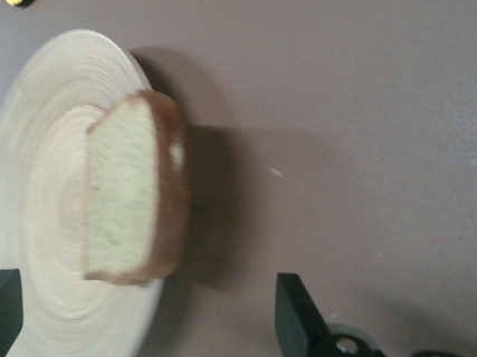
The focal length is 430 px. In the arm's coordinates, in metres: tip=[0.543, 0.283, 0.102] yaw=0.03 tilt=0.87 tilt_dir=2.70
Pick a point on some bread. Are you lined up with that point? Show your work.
Bread: at (137, 212)
Where the gripper would land if lowered straight down: (153, 287)
Error right in the image ≈ -0.053 m
Error up in the image ≈ 0.031 m
Image right, in the arm's axes = (cos(yaw), sin(yaw)) = (cos(0.03), sin(0.03)) = (1.000, 0.030)
Image up, in the arm's axes = (-sin(yaw), cos(yaw)) = (-0.030, 1.000)
Move = error right × image right + error up × image up = -0.053 × (1.000, 0.030) + 0.031 × (-0.030, 1.000) = (-0.054, 0.029) m
Target = tip + move = (0.543, 0.283) + (-0.054, 0.029) = (0.489, 0.312) m
Length of the move = √((-0.054)² + 0.029²) = 0.061 m
Lined up (within 0.02 m)? 0.061 ≥ 0.02, so no
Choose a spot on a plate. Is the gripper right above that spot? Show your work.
Plate: at (85, 328)
Where the gripper would land if lowered straight down: (153, 287)
Error right in the image ≈ -0.166 m
Error up in the image ≈ -0.048 m
Image right, in the arm's axes = (cos(yaw), sin(yaw)) = (cos(0.03), sin(0.03)) = (1.000, 0.030)
Image up, in the arm's axes = (-sin(yaw), cos(yaw)) = (-0.030, 1.000)
Move = error right × image right + error up × image up = -0.166 × (1.000, 0.030) + (-0.048) × (-0.030, 1.000) = (-0.165, -0.053) m
Target = tip + move = (0.543, 0.283) + (-0.165, -0.053) = (0.378, 0.230) m
Length of the move = √((-0.165)² + (-0.053)²) = 0.173 m
Lined up (within 0.02 m)? 0.173 ≥ 0.02, so no
